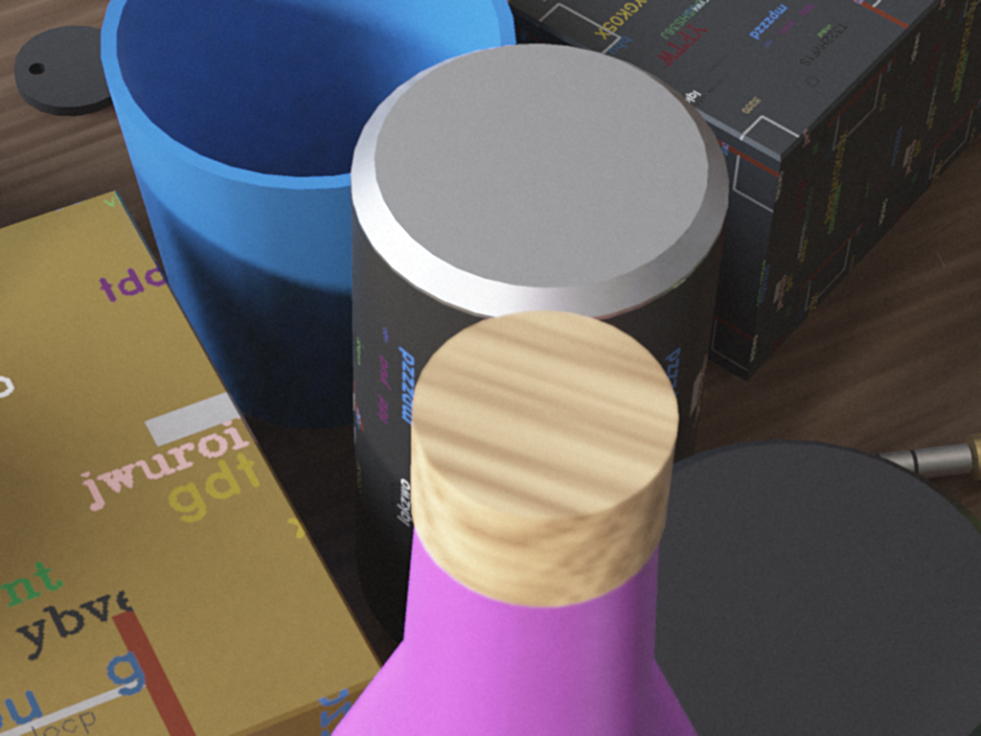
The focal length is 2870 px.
Between the point at (x=402, y=720) and the point at (x=298, y=0), the one closer to the camera is the point at (x=402, y=720).
The z-distance from the camera to the point at (x=78, y=103) is 668 mm.
The cup seen at (x=271, y=119) has a depth from the camera of 621 mm.
The distance from the camera to the point at (x=719, y=352) is 623 mm.
